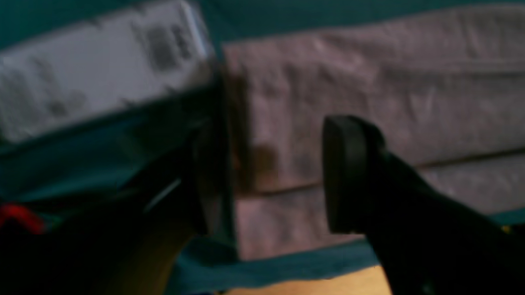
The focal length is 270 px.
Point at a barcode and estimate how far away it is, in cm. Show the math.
Location: (158, 38)
Opposite edges: (154, 27), (166, 70)
Size in pixels = √((166 - 154)² + (70 - 27)²) = 45 px
Real size ≈ 2.3 cm
Depth = focal length × real size / size in pixels = 270 × 2.3 / 45 = 13.8 cm
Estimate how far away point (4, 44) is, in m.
0.154
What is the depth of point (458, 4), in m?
0.163
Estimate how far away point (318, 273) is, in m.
0.176
